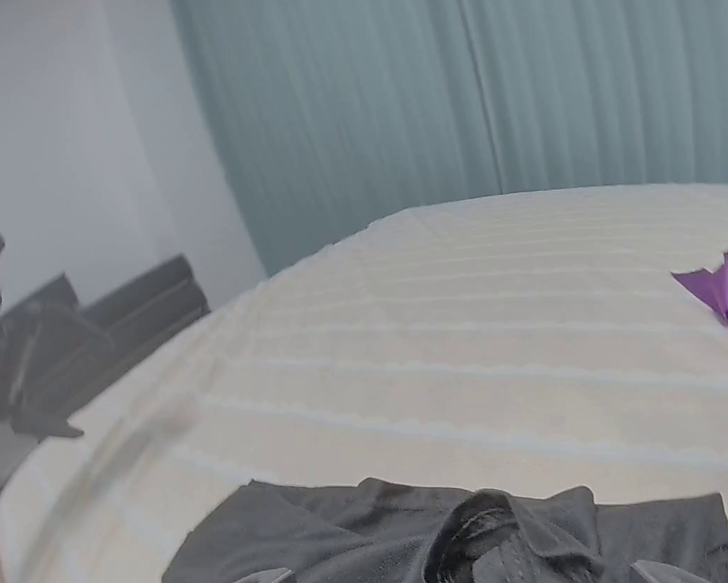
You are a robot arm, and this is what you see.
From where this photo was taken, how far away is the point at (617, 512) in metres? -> 0.119
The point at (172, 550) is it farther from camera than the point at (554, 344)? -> no
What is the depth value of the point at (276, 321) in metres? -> 0.595
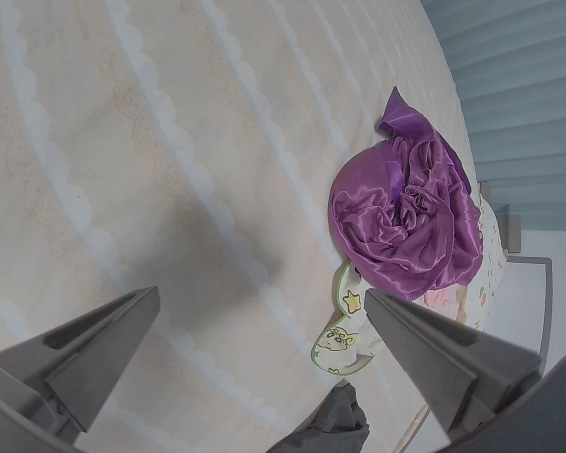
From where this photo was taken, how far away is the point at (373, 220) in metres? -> 0.219
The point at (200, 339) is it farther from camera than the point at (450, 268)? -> no
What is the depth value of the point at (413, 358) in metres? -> 0.069
